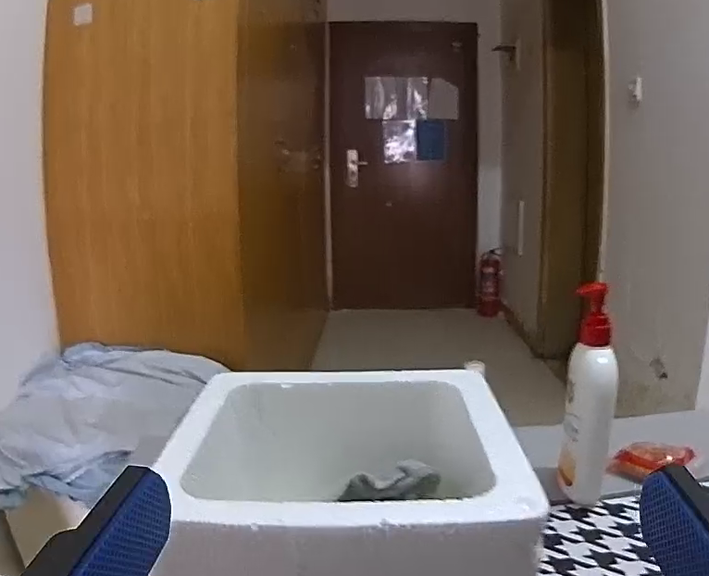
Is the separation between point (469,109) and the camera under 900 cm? yes
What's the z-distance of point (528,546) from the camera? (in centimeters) 20.7 cm
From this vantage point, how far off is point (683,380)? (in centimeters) 147.1 cm
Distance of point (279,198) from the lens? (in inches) 81.4 in
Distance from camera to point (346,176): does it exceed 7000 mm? no
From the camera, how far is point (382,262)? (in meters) 4.018 m
